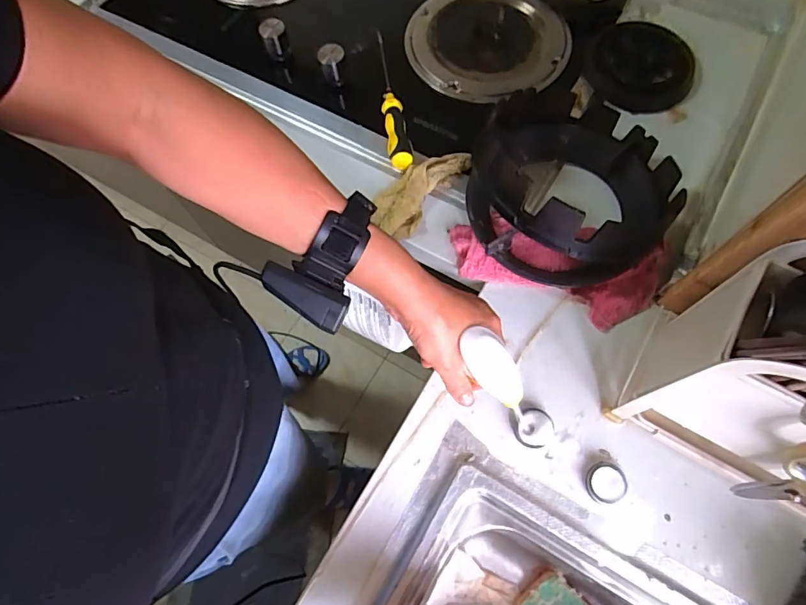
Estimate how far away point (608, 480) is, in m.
0.471
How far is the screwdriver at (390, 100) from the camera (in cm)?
64.2
